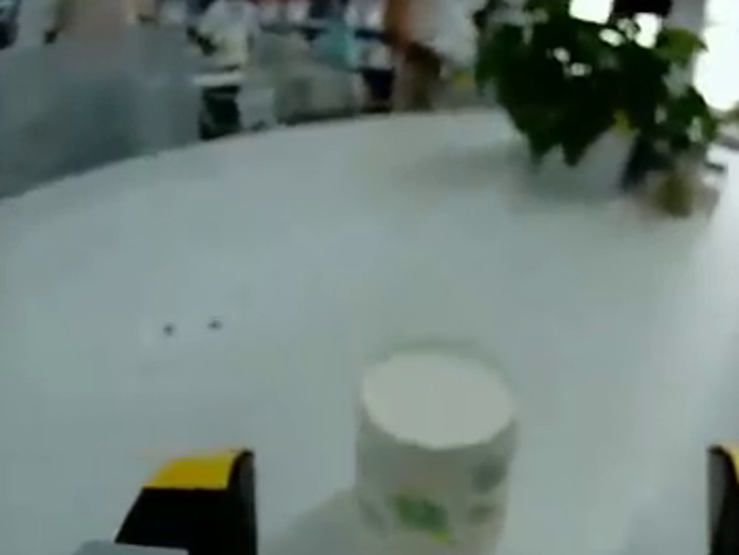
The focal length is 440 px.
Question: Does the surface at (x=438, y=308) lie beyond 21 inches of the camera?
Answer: no

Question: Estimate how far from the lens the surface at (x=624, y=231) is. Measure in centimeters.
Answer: 47.6 centimeters

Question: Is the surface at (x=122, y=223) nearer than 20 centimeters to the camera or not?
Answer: no

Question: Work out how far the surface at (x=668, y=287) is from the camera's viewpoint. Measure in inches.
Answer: 13.8 inches

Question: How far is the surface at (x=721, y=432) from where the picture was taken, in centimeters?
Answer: 19.6 centimeters

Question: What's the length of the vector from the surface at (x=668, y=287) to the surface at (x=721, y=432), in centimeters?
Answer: 19.3 centimeters

